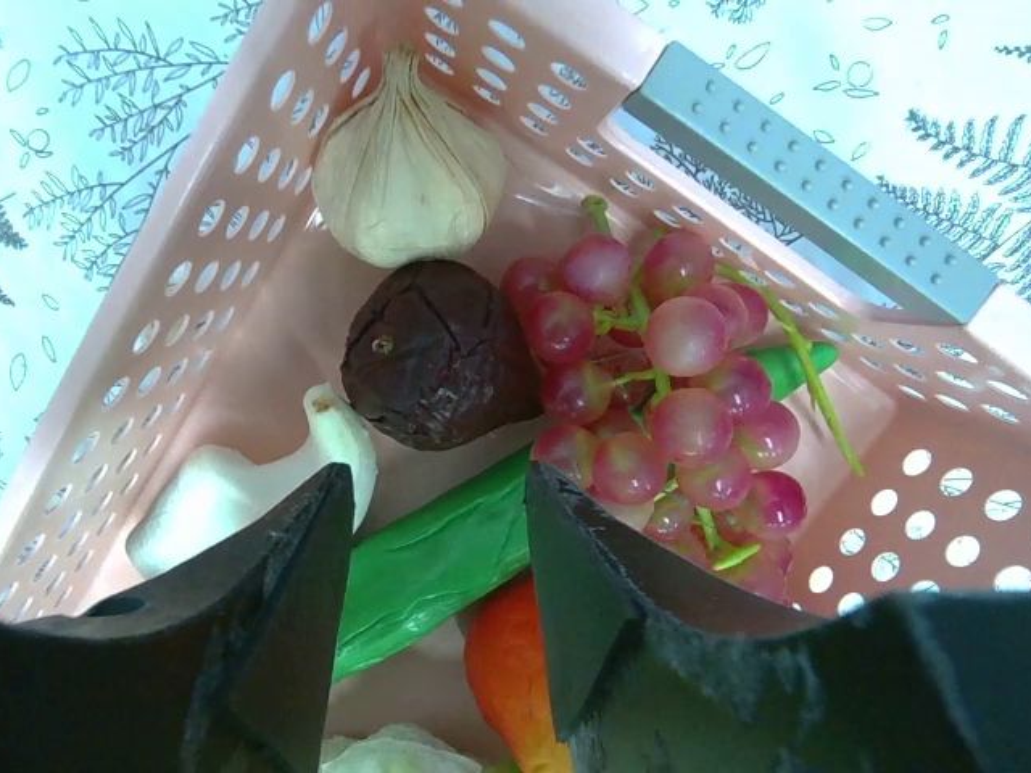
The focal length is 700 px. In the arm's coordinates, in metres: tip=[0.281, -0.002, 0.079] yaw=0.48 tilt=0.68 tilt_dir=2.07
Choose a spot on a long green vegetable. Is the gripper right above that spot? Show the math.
Long green vegetable: pixel (451, 551)
Spot straight below the gripper: (441, 441)
Offset right in the image ≈ 0.002 m
Offset up in the image ≈ -0.039 m
Image right, in the arm's axes = (cos(yaw), sin(yaw)) = (cos(0.48), sin(0.48)) = (0.887, 0.462)
Image up, in the arm's axes = (-sin(yaw), cos(yaw)) = (-0.462, 0.887)
Move = offset right × image right + offset up × image up = 0.002 × (0.887, 0.462) + (-0.039) × (-0.462, 0.887) = (0.020, -0.034) m
Goal = tip + move = (0.281, -0.002) + (0.020, -0.034) = (0.301, -0.036) m
Distance to move = √(0.020² + (-0.034)²) = 0.039 m
Lined up (within 0.02 m)? 0.039 ≥ 0.02, so no
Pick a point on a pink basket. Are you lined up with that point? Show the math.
Pink basket: pixel (973, 398)
Spot straight below the gripper: (441, 441)
Offset right in the image ≈ 0.130 m
Offset up in the image ≈ 0.012 m
Image right, in the arm's axes = (cos(yaw), sin(yaw)) = (cos(0.48), sin(0.48)) = (0.887, 0.462)
Image up, in the arm's axes = (-sin(yaw), cos(yaw)) = (-0.462, 0.887)
Move = offset right × image right + offset up × image up = 0.130 × (0.887, 0.462) + 0.012 × (-0.462, 0.887) = (0.110, 0.071) m
Goal = tip + move = (0.281, -0.002) + (0.110, 0.071) = (0.391, 0.069) m
Distance to move = √(0.110² + 0.071²) = 0.131 m
Lined up (within 0.02 m)? 0.131 ≥ 0.02, so no
